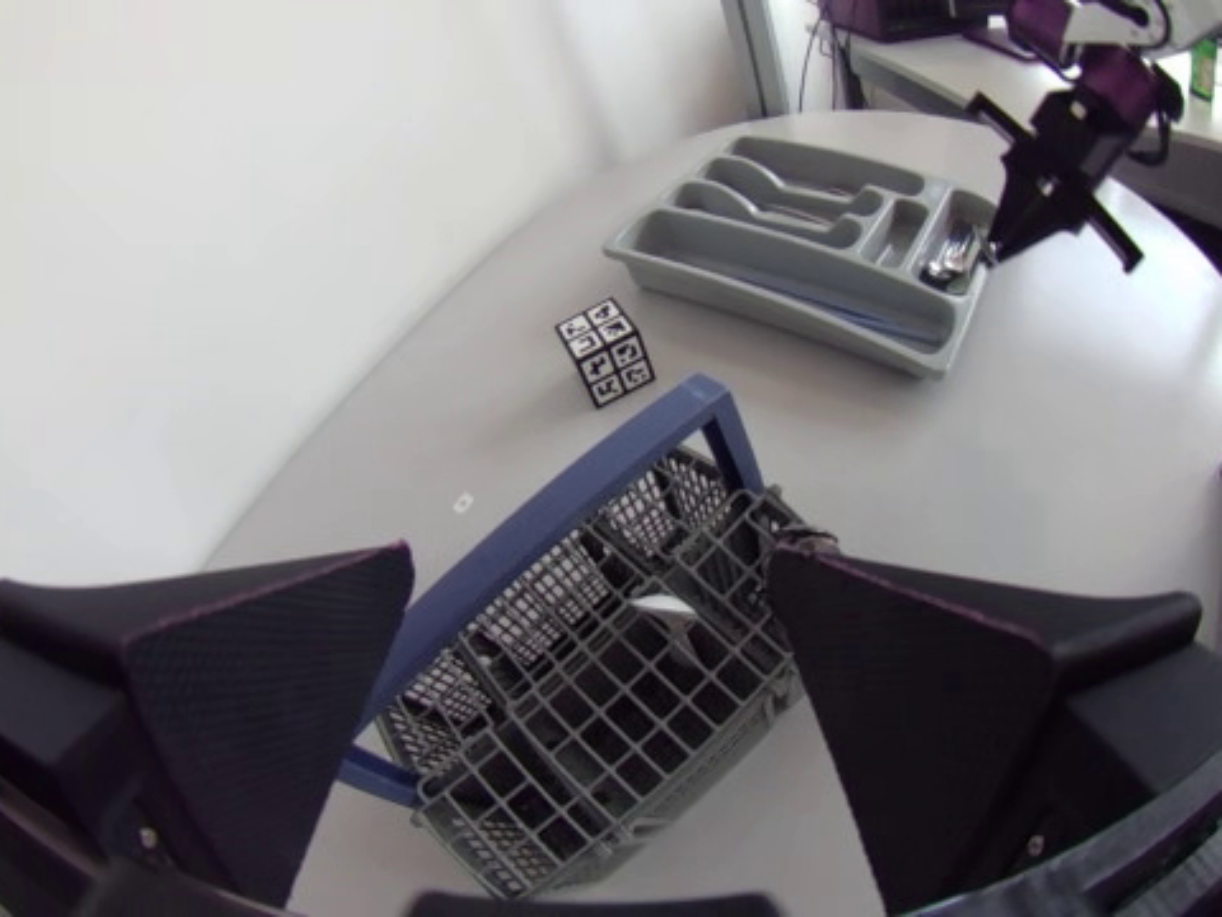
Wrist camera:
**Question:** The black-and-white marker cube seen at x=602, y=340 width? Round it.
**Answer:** 2 in

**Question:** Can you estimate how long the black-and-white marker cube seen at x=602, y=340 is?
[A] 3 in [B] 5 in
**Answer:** [A]

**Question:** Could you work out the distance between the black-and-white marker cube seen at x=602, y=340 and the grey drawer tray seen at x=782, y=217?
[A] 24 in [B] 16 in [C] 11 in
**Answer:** [C]

